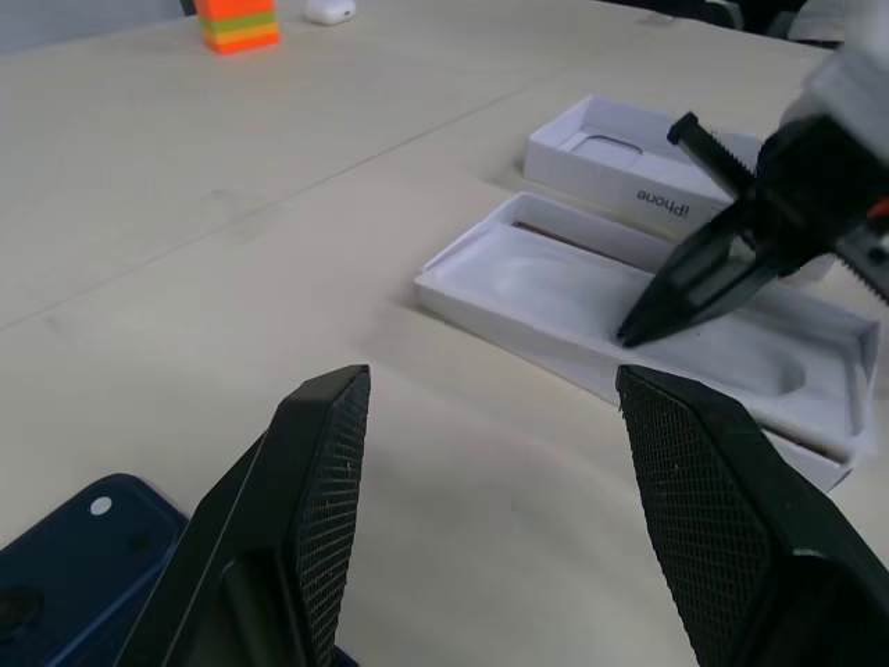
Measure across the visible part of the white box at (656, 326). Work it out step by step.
Actual size: about 18.0 cm
Edges: (453, 242), (871, 415)
Apparent size = sqrt((871 - 453)^2 + (415 - 242)^2) = 452 px
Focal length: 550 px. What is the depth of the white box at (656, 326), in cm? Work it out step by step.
Depth = focal length * actual size / apparent size = 550 * 18.0 / 452 = 21.9 cm
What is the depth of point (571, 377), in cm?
21.4
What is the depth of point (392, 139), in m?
0.354
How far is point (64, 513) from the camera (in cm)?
15.9
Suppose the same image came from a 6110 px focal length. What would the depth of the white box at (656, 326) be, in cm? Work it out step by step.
Depth = focal length * actual size / apparent size = 6110 * 18.0 / 452 = 243.3 cm
